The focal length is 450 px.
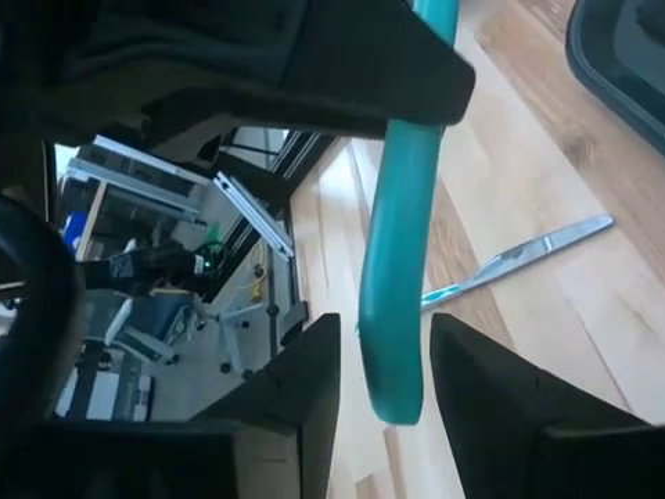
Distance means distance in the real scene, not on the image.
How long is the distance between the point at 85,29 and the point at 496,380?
3.50 inches

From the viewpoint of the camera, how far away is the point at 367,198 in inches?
18.47

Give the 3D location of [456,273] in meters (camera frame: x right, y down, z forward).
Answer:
(0.092, 0.018, 0.332)

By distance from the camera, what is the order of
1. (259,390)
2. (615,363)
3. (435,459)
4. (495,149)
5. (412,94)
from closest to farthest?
(259,390), (412,94), (615,363), (435,459), (495,149)

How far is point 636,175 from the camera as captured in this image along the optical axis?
0.797 feet

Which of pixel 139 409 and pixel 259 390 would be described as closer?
pixel 259 390

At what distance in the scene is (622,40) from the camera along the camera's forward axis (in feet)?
0.871

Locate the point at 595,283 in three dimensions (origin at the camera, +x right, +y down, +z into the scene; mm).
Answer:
(144, 19, 243)

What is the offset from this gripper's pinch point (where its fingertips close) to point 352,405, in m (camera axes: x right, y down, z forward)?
(0.004, 0.114, 0.276)

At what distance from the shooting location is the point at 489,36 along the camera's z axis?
0.385m

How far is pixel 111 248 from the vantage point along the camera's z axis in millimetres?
3898

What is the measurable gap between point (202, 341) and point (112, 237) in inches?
53.03

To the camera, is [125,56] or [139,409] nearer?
[125,56]

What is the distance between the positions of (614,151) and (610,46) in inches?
2.61

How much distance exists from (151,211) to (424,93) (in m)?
4.170

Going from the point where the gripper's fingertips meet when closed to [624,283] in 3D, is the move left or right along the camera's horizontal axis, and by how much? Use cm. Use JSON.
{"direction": "right", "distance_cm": 14.0}

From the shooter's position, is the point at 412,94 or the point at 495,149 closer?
the point at 412,94

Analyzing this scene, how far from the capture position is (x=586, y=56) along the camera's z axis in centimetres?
26.8

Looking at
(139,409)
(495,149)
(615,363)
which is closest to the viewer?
(615,363)

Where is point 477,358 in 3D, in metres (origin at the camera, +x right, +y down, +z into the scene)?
(0.026, 0.019, 0.079)

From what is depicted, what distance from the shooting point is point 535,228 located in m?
0.287

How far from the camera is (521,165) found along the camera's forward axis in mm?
313

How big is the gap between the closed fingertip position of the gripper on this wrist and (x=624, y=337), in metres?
0.178

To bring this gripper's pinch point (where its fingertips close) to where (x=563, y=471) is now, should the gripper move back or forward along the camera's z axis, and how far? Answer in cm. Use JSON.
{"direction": "back", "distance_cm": 5.6}

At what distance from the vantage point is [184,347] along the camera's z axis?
363.2 cm

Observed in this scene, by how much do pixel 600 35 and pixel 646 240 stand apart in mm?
135

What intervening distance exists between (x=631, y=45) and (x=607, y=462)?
0.297 metres
